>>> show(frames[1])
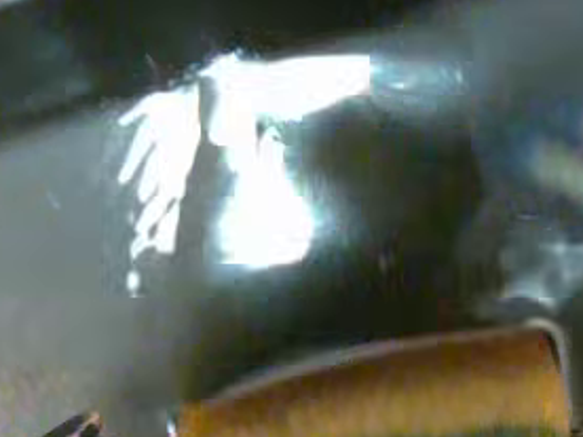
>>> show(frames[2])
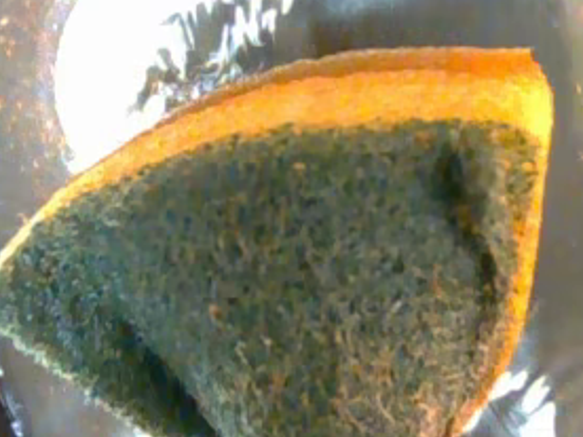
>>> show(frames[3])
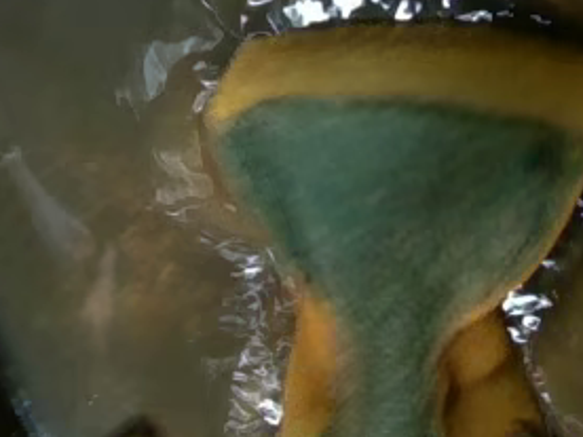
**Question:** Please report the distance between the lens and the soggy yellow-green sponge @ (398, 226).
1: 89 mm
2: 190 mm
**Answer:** 1

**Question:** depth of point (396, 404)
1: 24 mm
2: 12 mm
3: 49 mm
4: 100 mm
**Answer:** 4

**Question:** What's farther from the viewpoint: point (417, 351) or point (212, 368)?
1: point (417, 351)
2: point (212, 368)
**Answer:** 2

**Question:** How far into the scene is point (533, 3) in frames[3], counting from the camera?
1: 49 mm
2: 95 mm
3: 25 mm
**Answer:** 2

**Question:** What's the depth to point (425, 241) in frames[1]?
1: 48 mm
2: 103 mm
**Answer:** 2

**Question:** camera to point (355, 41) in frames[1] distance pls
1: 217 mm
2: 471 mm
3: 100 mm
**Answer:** 3

